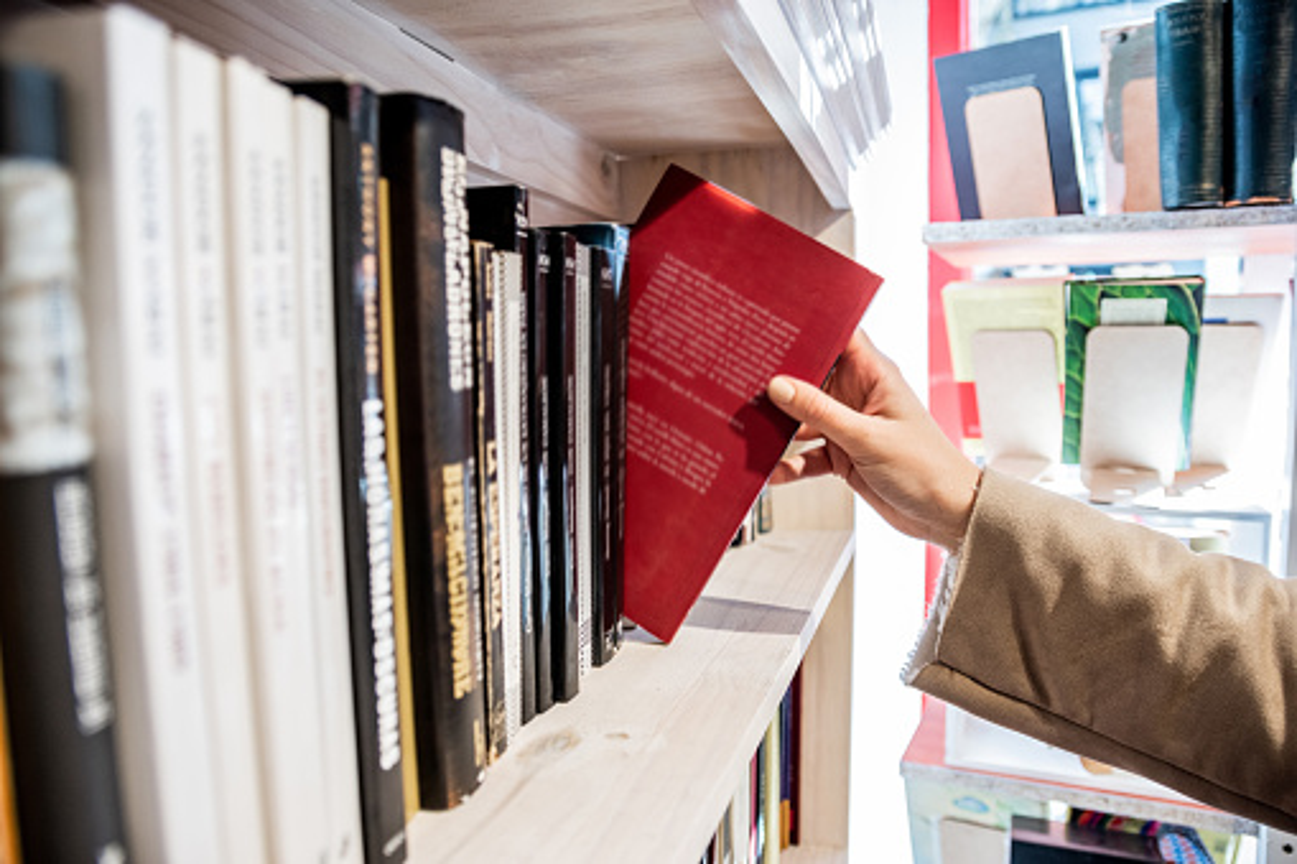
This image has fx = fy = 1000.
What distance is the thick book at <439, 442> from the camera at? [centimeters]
32.1 cm
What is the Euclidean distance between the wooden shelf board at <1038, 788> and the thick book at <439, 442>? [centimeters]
83.4 cm
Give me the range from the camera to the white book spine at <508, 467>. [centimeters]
37.5 cm
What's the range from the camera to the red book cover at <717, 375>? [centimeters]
48.3 cm
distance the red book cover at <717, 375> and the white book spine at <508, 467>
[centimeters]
14.4 cm
